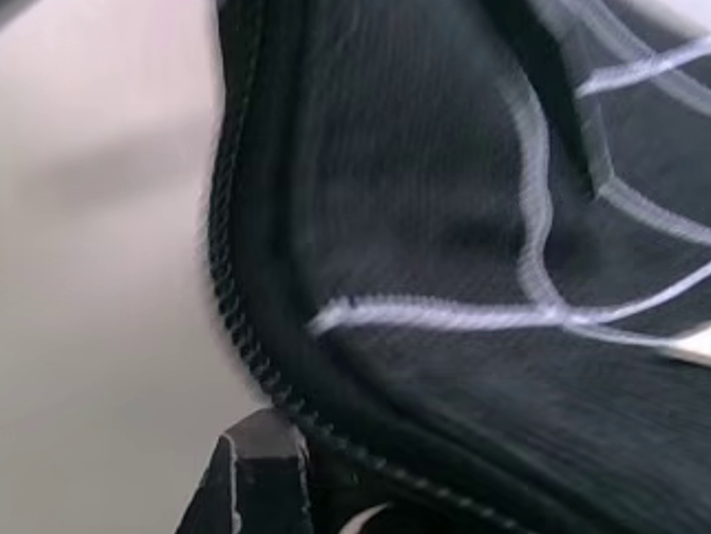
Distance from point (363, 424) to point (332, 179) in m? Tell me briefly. About 0.022 meters.
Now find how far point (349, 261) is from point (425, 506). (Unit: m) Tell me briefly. Straight line: 0.021 meters.
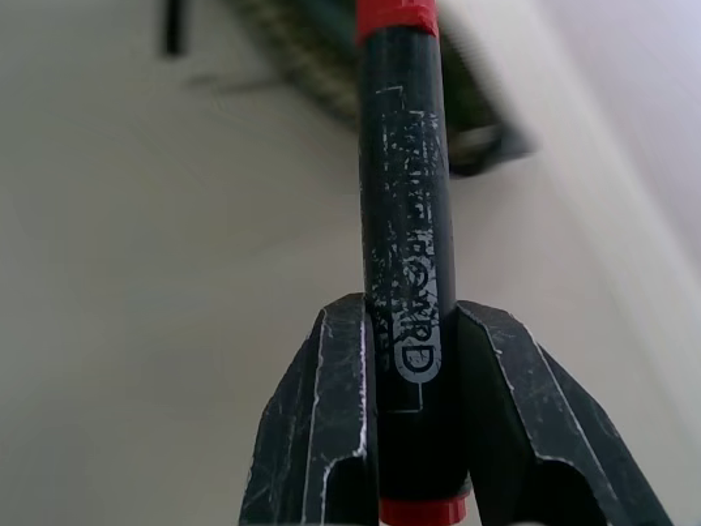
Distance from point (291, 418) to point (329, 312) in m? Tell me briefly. About 0.027 meters.
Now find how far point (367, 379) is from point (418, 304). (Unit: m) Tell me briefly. Straight line: 0.022 meters.
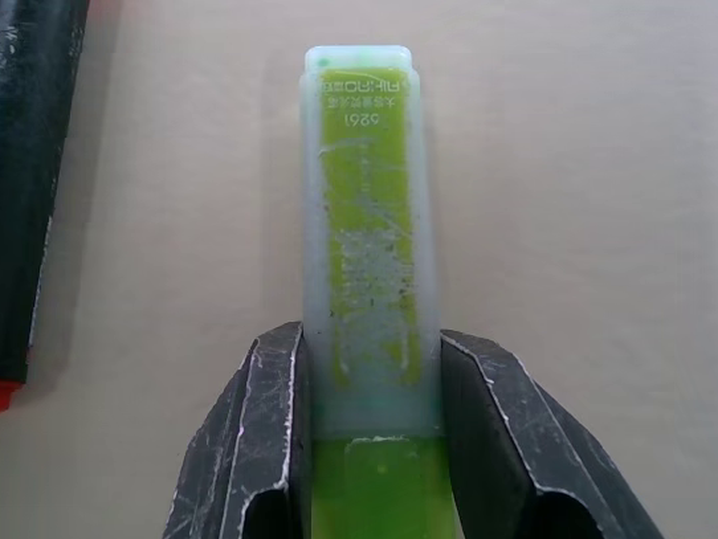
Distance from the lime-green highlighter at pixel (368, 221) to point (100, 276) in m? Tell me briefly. About 0.058 meters.
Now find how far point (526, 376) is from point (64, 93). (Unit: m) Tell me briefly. Straight line: 0.108 meters.
